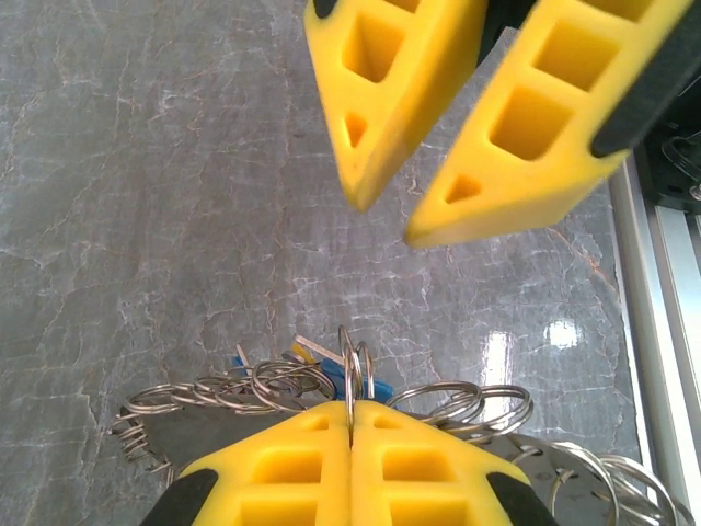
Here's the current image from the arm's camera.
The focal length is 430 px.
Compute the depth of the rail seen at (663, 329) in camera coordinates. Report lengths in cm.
26.5 cm
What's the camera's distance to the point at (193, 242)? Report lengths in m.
0.258 m
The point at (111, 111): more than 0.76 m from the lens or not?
no
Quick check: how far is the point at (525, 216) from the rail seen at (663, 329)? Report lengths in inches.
9.9 in
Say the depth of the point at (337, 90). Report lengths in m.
0.084 m
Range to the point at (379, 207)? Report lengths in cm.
28.7 cm
